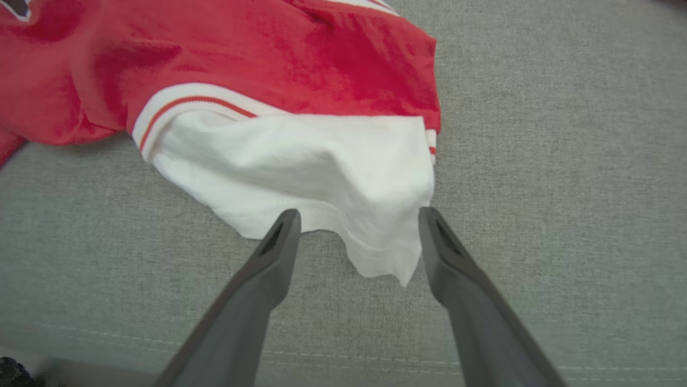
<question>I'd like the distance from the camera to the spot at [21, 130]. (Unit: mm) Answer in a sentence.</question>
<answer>The spot at [21, 130] is at a depth of 138 mm.</answer>
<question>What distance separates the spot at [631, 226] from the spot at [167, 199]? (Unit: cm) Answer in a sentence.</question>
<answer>The vector from the spot at [631, 226] to the spot at [167, 199] has a length of 23.2 cm.</answer>
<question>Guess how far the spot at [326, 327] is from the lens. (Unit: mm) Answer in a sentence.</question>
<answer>The spot at [326, 327] has a depth from the camera of 141 mm.</answer>
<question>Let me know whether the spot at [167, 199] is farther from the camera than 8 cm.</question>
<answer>yes</answer>
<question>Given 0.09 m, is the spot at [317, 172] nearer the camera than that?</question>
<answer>no</answer>
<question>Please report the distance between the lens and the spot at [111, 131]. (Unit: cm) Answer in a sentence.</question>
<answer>Along the camera's viewing axis, the spot at [111, 131] is 14.7 cm out.</answer>
